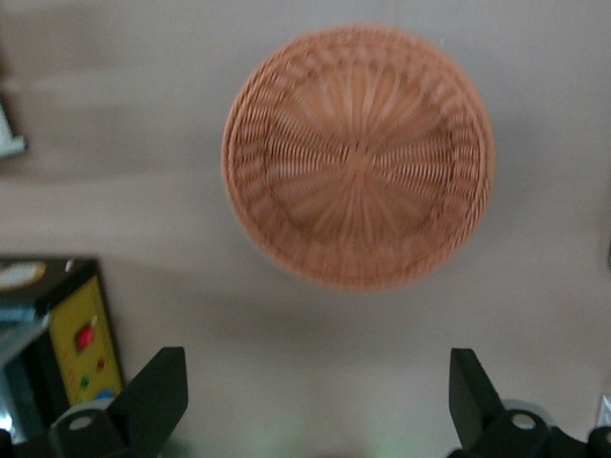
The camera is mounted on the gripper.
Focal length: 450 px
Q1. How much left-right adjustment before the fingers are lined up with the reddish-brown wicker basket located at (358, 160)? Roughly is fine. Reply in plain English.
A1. With respect to the gripper tips, the lateral displacement of the reddish-brown wicker basket is 2 cm to the right.

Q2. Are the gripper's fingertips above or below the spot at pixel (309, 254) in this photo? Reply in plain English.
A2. In the photo, the gripper's fingertips are below the spot at pixel (309, 254).

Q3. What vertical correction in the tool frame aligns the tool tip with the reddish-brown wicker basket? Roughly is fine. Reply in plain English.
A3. For the arm to point straight at the reddish-brown wicker basket, its up/down shift in the gripper's own frame is 5 cm up.

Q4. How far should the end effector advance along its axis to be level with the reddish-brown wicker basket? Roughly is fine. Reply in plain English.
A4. The axial distance from the jaws to the reddish-brown wicker basket is 38 cm.

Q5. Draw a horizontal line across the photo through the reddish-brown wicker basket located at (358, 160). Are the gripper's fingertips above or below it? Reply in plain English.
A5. In the photo, the gripper's fingertips are below the reddish-brown wicker basket located at (358, 160).

